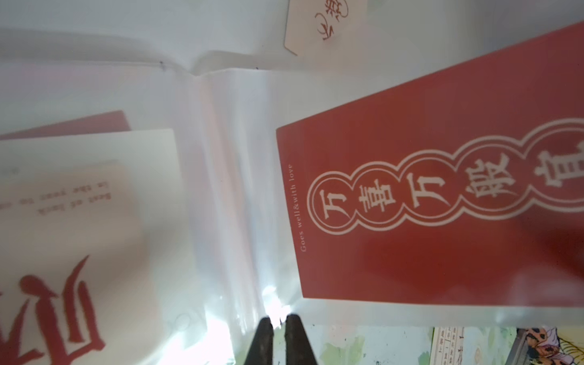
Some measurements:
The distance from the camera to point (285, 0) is 7.7 inches.
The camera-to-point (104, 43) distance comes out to 4.7 inches.
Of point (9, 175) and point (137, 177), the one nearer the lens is point (9, 175).
